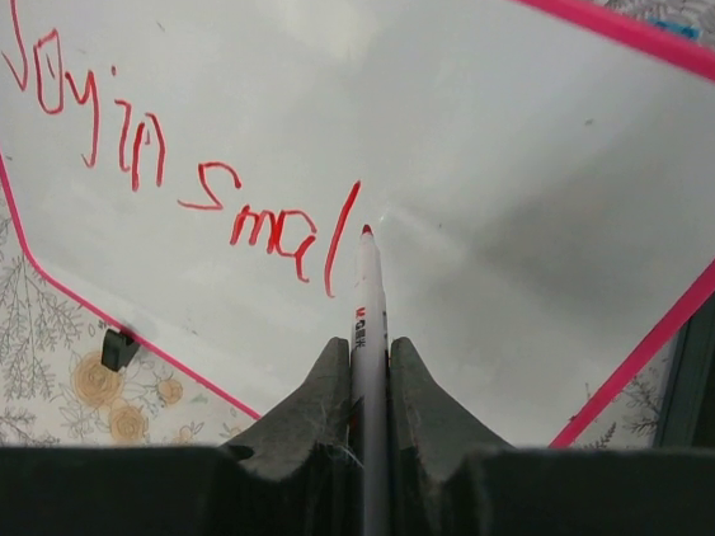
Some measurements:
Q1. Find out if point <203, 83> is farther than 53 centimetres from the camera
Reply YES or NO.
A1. NO

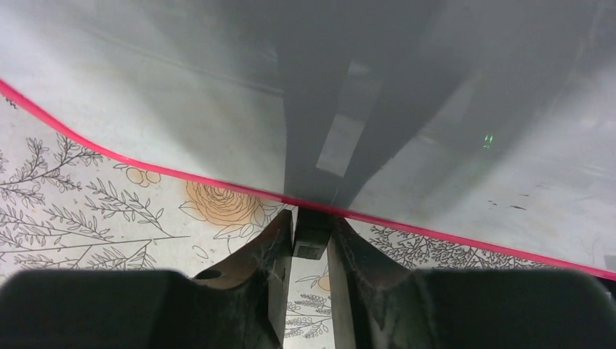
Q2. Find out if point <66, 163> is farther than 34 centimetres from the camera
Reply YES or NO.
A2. NO

